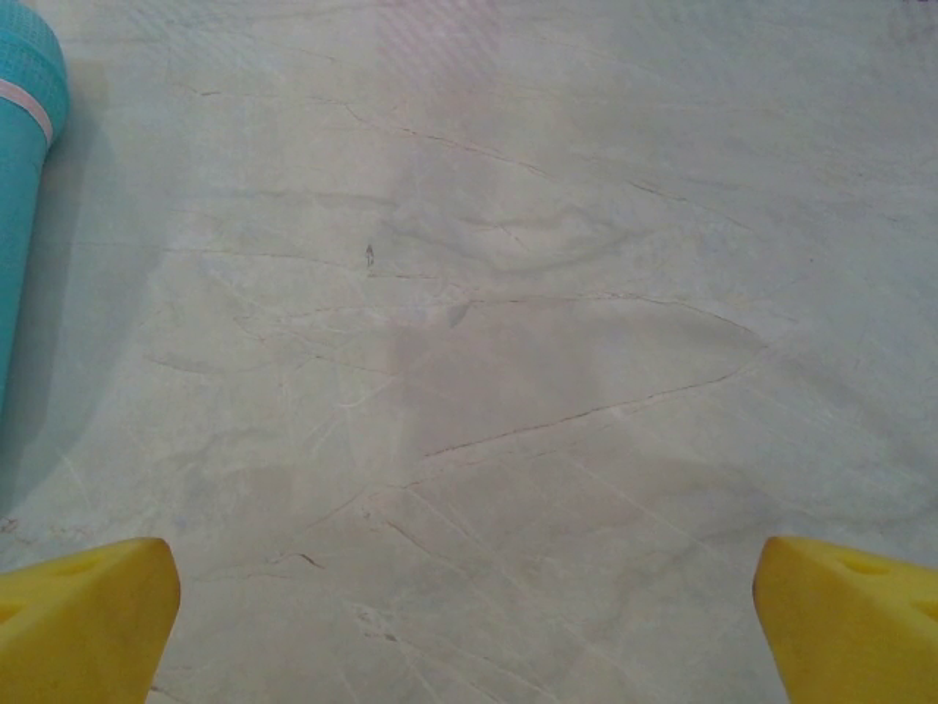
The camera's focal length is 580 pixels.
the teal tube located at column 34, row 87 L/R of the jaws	left
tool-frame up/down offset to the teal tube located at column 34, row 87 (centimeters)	up by 6.8
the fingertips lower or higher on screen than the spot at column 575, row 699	higher
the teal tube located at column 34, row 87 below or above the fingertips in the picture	above
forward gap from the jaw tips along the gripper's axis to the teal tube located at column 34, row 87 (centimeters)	17.0
